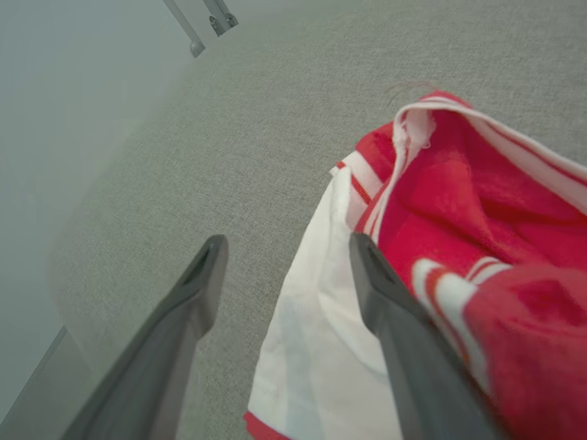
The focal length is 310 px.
**Question:** Not the pixel distance, the real one: how far is the surface at 537,112 from the surface at 130,274?
**Answer:** 31 cm

**Question:** Would you say the surface at 282,210 sits under 10 cm away from the camera? Yes or no?
**Answer:** no

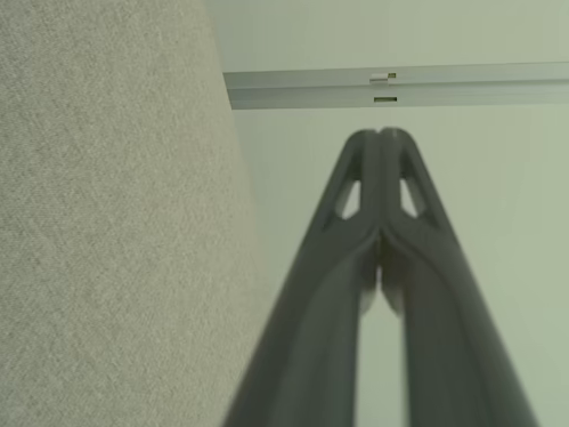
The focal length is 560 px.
**Question:** Not the pixel distance, the real one: how far is the surface at 301,136 from the surface at 19,194?
**Answer:** 68 cm

**Question:** Would you say the surface at 301,136 sits under 50 cm away from the camera? Yes or no?
**Answer:** no

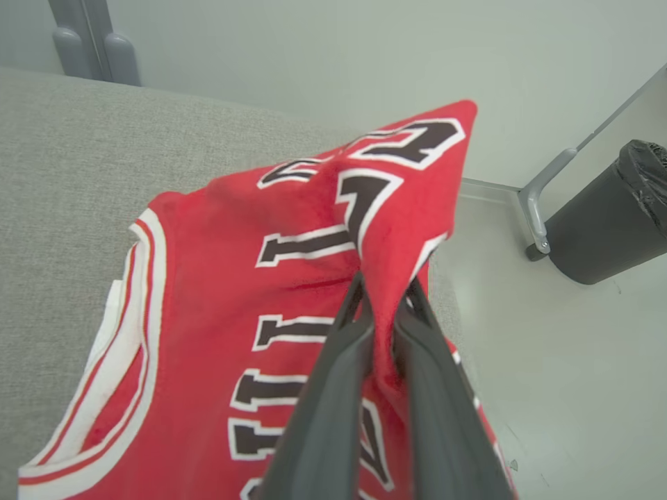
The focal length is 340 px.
**Question:** Not the pixel distance, the real one: how far is the grey fabric couch seen at 10,208 from the surface at 135,58?
**Answer:** 45 cm

**Question:** Would you say the grey fabric couch seen at 10,208 sits under 40 cm away from the camera? Yes or no?
**Answer:** yes

